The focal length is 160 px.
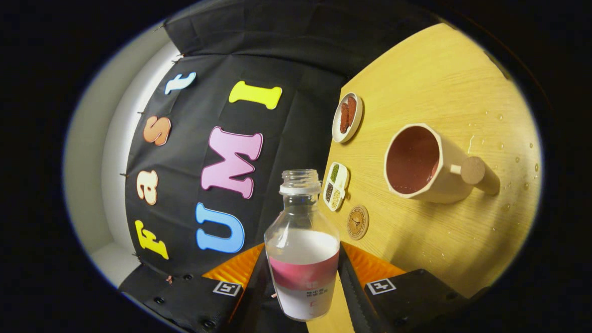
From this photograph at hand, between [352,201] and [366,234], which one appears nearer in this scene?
[366,234]

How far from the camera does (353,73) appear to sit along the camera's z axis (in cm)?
82.1

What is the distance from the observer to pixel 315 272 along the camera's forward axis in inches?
3.74

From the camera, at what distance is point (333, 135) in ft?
2.098

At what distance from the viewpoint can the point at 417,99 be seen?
0.256 meters

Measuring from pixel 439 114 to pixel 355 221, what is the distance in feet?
1.099

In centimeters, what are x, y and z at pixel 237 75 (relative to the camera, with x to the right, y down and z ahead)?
(-35.3, -62.8, 79.7)

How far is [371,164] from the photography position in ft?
1.268

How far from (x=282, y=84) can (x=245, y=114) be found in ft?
0.937

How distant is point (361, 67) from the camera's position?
75.4 cm

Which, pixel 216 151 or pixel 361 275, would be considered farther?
pixel 216 151

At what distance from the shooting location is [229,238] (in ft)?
2.371

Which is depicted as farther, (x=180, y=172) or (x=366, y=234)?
(x=180, y=172)

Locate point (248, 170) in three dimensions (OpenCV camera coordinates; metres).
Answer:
(-0.226, 0.018, 0.762)

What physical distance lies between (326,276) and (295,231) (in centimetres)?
5.2

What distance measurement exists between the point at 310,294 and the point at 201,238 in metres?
0.865

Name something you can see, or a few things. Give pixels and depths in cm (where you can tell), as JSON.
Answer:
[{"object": "wooden table", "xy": [446, 80]}, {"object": "beige cup", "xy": [421, 163]}, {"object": "clear glass bottle", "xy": [302, 241]}, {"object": "small round wooden coaster", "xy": [357, 222], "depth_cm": 36.0}, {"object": "round plate", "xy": [347, 116], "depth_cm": 58.5}]

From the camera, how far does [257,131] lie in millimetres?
783
